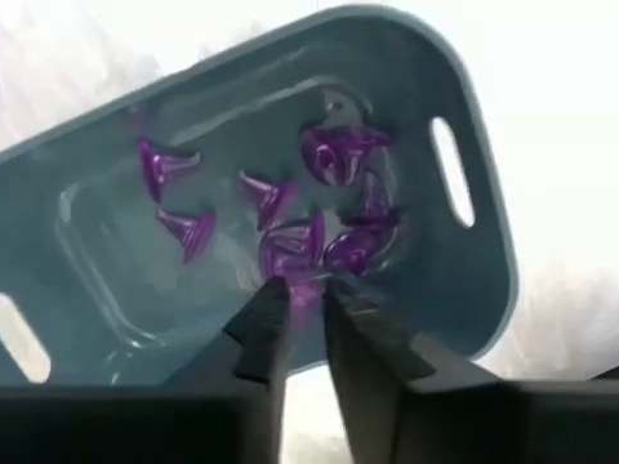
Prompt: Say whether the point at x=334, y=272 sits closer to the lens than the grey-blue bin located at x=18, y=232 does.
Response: No

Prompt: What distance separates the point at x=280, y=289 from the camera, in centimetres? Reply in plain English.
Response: The estimated depth of the point at x=280, y=289 from the camera is 9.7 centimetres.

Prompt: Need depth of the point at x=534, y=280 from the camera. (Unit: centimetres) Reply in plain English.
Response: The estimated depth of the point at x=534, y=280 from the camera is 18.6 centimetres.

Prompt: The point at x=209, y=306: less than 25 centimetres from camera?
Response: Yes

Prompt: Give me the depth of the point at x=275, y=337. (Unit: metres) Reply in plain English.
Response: From where the picture was taken, the point at x=275, y=337 is about 0.073 metres away.

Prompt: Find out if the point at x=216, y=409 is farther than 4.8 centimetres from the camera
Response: No

